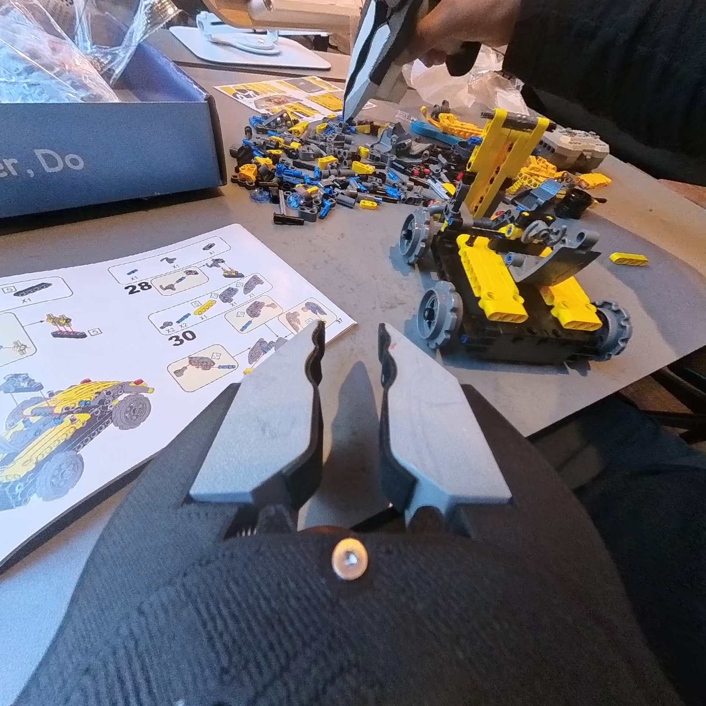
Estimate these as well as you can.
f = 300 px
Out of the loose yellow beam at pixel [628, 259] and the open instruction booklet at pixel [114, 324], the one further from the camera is the loose yellow beam.
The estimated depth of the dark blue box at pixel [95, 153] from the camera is 18 centimetres.
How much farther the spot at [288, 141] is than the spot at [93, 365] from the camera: 17 centimetres.
